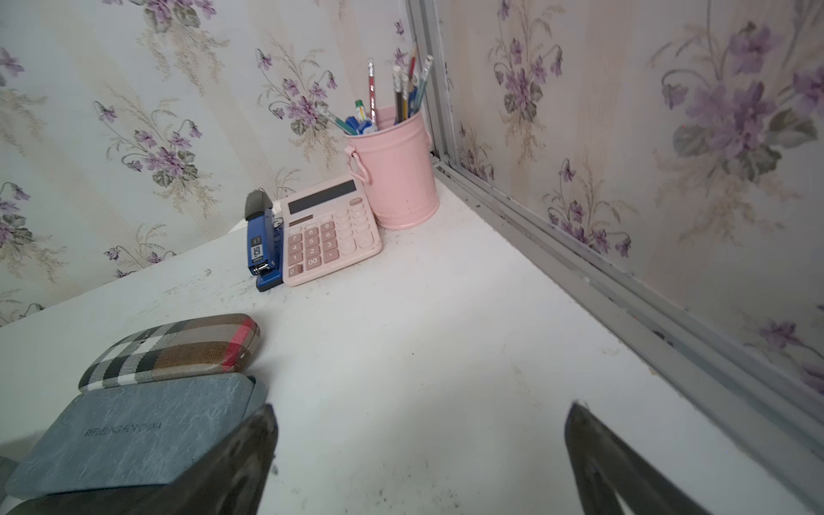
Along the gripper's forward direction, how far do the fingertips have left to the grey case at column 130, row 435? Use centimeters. About 6.3 centimeters, forward only.
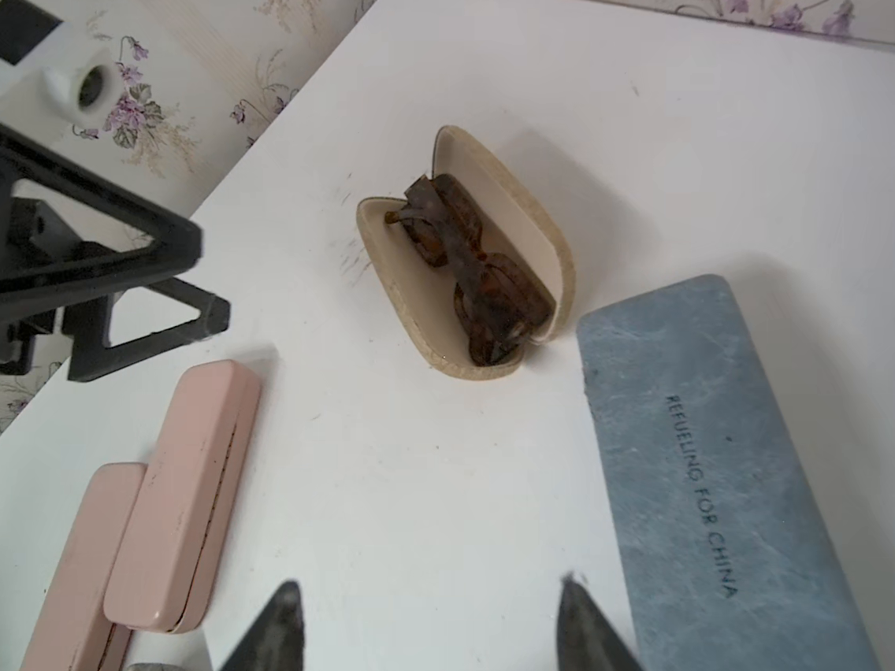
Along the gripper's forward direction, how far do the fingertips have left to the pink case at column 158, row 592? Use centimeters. About 15.0 centimeters, forward only.
